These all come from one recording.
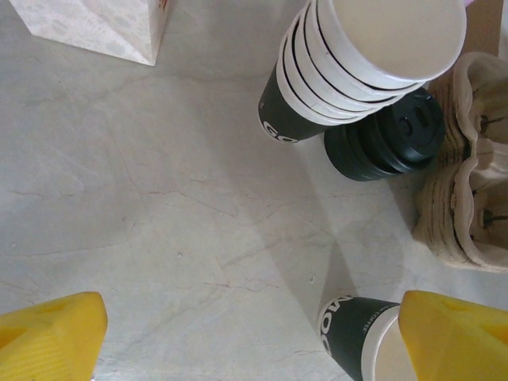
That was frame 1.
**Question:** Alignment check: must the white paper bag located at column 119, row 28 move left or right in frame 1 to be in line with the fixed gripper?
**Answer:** Right

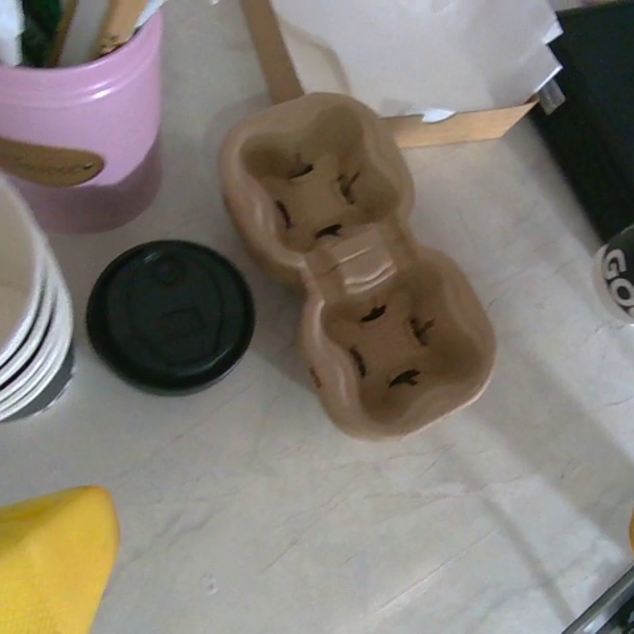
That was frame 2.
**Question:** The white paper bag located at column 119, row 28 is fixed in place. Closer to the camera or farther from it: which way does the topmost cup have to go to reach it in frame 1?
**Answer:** Farther

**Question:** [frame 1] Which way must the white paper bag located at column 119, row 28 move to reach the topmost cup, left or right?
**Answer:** Right

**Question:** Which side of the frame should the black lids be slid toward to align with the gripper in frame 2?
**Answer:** Right

